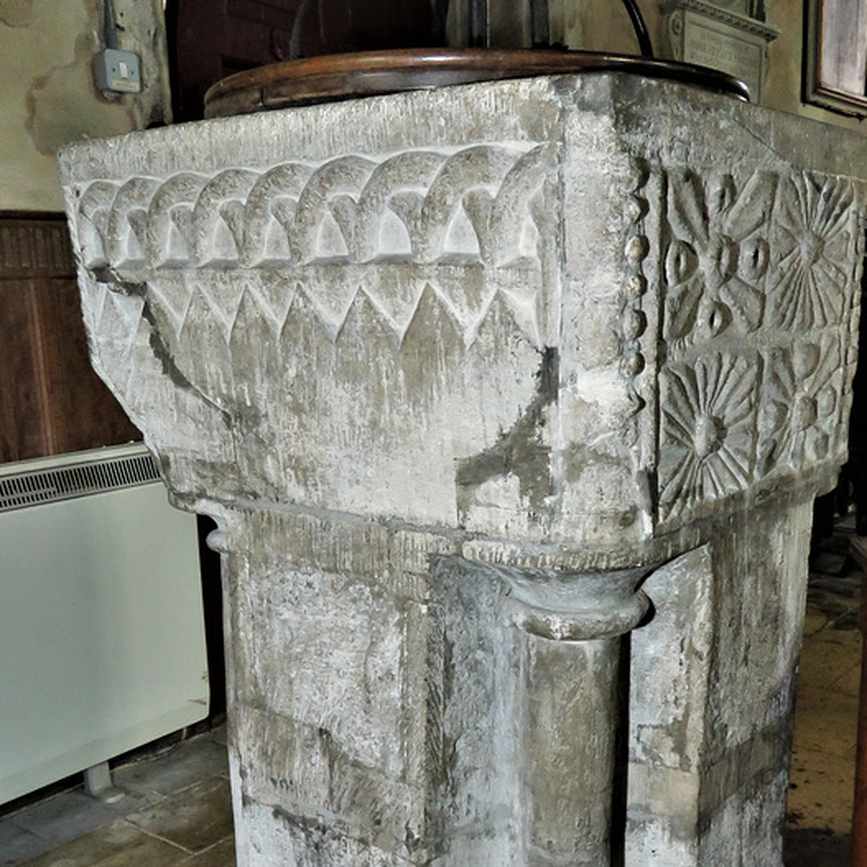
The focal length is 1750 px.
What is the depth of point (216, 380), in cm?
174.0
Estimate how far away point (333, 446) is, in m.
1.656
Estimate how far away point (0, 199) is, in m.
2.591
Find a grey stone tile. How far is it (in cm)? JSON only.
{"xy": [99, 866], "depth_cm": 262.8}
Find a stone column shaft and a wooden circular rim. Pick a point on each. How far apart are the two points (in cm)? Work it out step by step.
Stone column shaft: at (565, 843), depth ~ 170.9 cm
Wooden circular rim: at (436, 74), depth ~ 153.5 cm
Offset across the image ~ 70.7 cm
Depth offset = 170.9 - 153.5 = 17.4 cm
Distance = sqrt(offset across the image**2 + depth offset**2) = sqrt(70.7**2 + 17.4**2) = 72.8 cm
